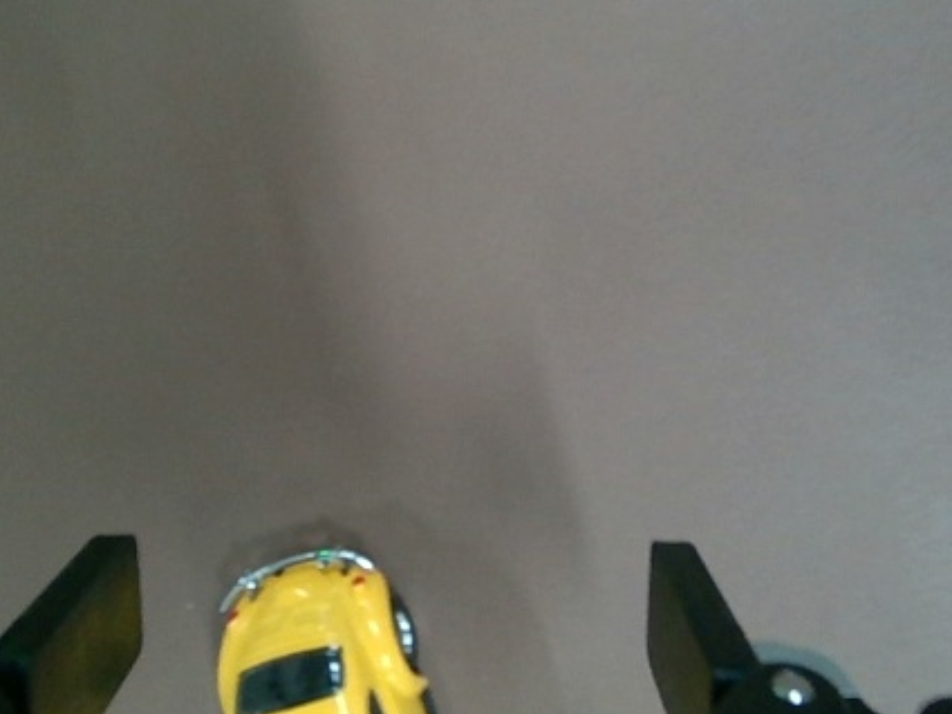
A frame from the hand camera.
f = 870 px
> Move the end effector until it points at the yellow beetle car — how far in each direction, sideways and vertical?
1.9 centimeters left, 4.0 centimeters down
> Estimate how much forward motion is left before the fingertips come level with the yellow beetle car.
2.1 centimeters
